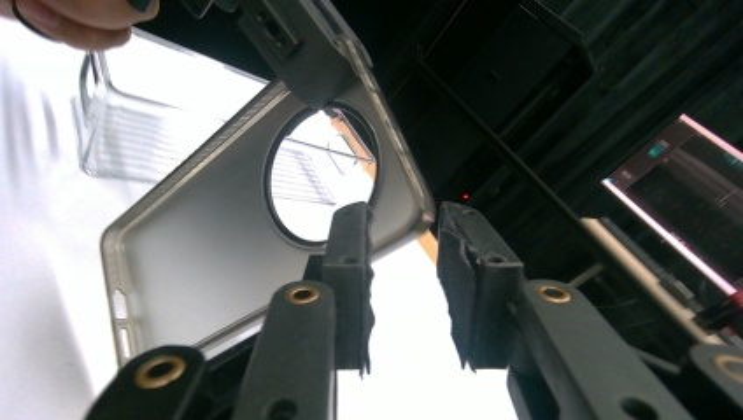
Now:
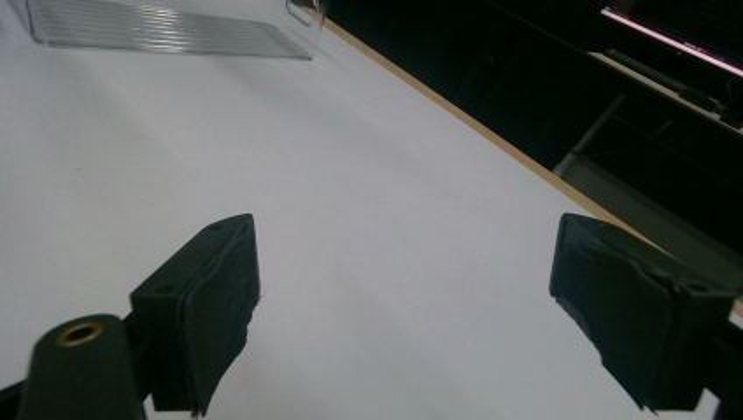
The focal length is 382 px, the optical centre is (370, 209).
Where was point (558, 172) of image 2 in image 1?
hidden
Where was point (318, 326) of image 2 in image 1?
out of view
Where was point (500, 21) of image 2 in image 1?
[513, 169]
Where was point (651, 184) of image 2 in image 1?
hidden
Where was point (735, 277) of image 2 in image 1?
out of view
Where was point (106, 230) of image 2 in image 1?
out of view
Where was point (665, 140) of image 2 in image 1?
[637, 313]
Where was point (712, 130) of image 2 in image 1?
[683, 335]
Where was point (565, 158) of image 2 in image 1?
hidden
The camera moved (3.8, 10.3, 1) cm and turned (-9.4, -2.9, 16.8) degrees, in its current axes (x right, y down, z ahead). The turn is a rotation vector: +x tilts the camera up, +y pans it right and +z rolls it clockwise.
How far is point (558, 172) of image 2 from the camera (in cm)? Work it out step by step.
Match in image 1: hidden, so can't triangulate
Depth ~ 162.8 cm
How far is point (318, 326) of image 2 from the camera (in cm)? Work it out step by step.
Match in image 1: out of view, so can't triangulate
Depth ~ 17.8 cm
